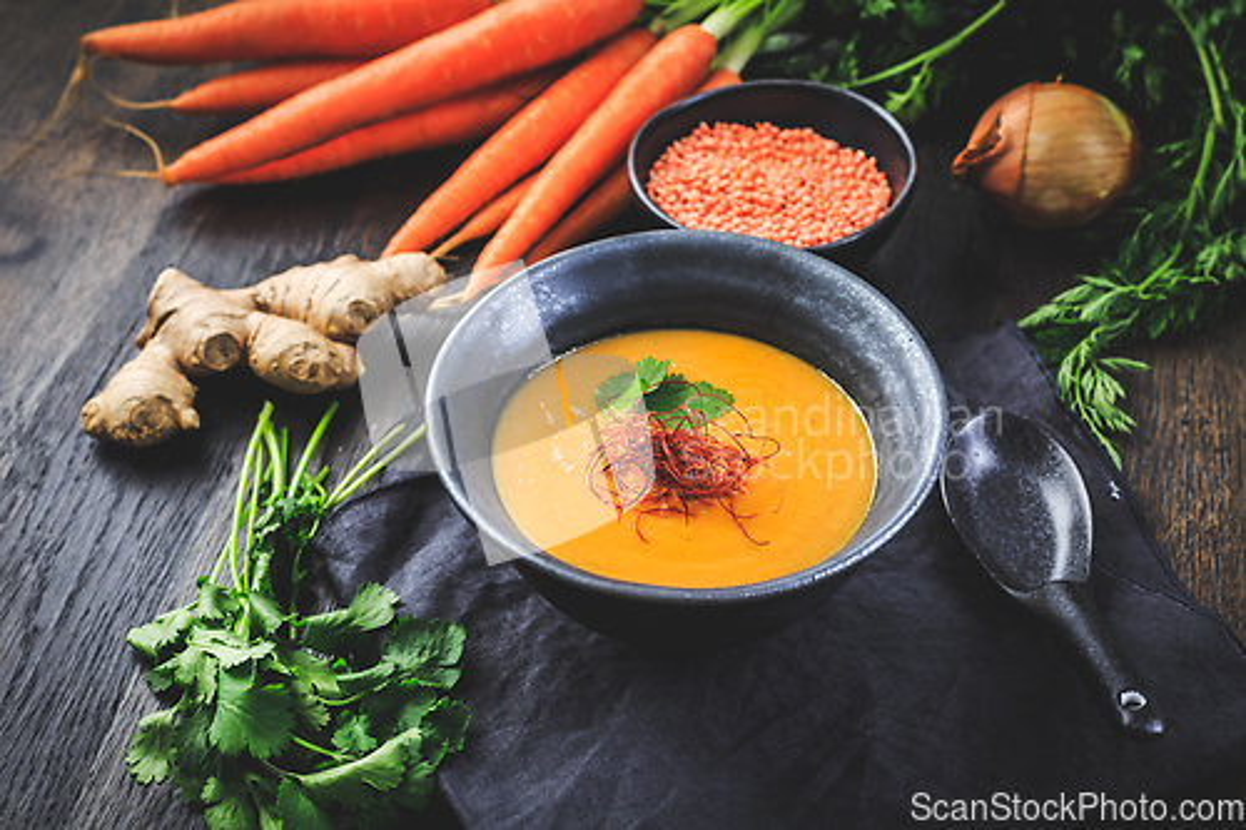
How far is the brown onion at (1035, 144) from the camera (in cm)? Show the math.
Endpoints: (989, 105), (1117, 197)
Physical size ≈ 6.9 cm
Size in the image = √((1117 − 989)² + (197 − 105)²) = 158 px
Focal length ≈ 1710 px
Distance from the camera = focal length × physical size ÷ size in the image = 1710 × 6.9 ÷ 158 = 74.7 cm
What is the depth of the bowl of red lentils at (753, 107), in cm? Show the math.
Endpoints: (636, 134), (909, 197)
Physical size ≈ 12.6 cm
Size in the image = √((909 − 636)² + (197 − 134)²) = 280 px
Distance from the camera = focal length × physical size ÷ size in the image = 1710 × 12.6 ÷ 280 = 77.0 cm
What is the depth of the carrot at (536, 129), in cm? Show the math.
Endpoints: (399, 253), (651, 31)
Physical size ≈ 15.8 cm
Size in the image = √((651 − 399)² + (253 − 31)²) = 336 px
Distance from the camera = focal length × physical size ÷ size in the image = 1710 × 15.8 ÷ 336 = 80.4 cm
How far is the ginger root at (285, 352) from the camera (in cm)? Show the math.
Endpoints: (109, 382), (443, 281)
Physical size ≈ 14.8 cm
Size in the image = √((443 − 109)² + (382 − 281)²) = 349 px
Distance from the camera = focal length × physical size ÷ size in the image = 1710 × 14.8 ÷ 349 = 72.5 cm
